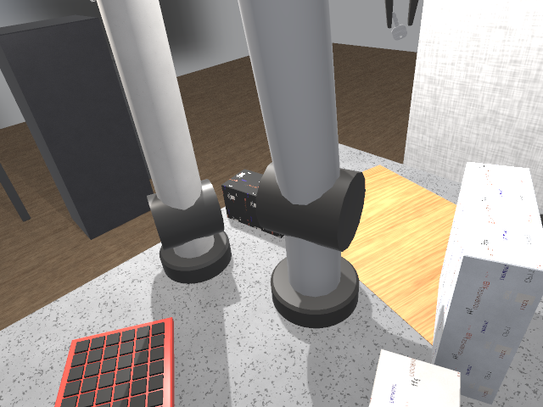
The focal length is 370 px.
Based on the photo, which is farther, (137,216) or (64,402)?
(137,216)

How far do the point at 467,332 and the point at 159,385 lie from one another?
0.328m

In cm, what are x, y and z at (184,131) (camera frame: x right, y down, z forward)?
(-11.2, -9.2, 48.0)

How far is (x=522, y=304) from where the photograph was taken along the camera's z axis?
1.005 feet

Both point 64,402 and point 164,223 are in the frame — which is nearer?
point 64,402

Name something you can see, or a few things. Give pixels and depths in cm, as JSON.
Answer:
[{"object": "box", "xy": [489, 277], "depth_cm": 30.5}]

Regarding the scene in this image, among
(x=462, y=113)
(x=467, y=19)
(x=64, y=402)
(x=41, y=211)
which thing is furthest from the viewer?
(x=41, y=211)

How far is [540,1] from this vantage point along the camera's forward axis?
0.802 meters

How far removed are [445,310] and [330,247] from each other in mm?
130

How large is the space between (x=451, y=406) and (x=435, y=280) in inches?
9.31

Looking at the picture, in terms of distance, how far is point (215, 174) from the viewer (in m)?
2.721

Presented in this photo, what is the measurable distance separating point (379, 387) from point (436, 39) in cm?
95.2

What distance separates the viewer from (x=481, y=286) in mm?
312

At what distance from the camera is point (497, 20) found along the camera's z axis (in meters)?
0.874

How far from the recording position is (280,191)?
41.2 cm

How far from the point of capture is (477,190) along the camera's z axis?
1.236 ft

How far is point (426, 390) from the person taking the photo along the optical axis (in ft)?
1.092

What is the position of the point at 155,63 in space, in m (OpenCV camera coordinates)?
(-0.131, -0.159, 0.424)
